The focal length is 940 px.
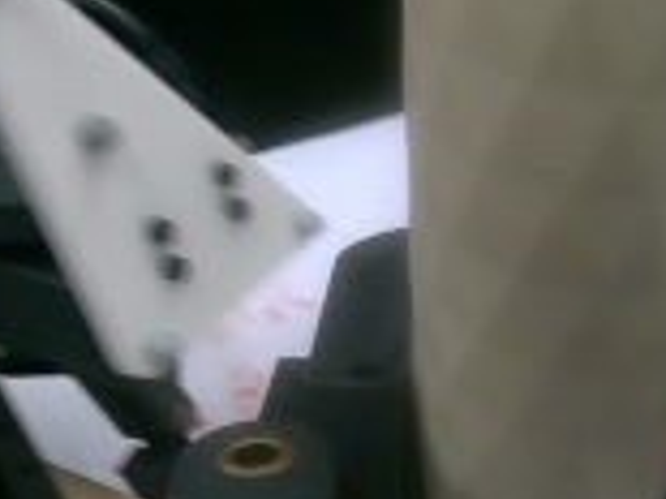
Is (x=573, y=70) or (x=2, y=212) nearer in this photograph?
(x=573, y=70)

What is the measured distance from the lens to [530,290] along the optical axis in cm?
6.1

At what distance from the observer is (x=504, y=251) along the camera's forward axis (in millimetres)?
60

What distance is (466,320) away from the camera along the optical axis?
66 mm

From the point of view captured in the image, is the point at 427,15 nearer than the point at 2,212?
Yes

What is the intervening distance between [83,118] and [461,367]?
93 mm

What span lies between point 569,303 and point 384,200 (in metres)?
0.371

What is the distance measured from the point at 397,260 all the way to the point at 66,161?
0.203 ft

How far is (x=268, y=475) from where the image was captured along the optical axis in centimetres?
7.1

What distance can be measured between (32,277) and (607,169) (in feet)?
0.414

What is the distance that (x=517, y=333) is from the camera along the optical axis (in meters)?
0.063

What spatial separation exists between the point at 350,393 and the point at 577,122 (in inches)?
1.31

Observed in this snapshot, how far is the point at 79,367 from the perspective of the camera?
0.172 meters

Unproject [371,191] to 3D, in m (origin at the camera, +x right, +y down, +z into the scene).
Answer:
(0.019, -0.027, 0.436)

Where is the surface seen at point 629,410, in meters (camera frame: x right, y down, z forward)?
(0.022, 0.012, 0.066)

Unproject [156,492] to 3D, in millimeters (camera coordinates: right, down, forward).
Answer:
(-46, 64, 252)

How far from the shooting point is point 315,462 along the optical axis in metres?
0.072

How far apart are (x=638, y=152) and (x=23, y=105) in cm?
10.2

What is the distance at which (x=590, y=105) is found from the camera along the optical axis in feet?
0.173

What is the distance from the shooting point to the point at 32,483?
200 mm
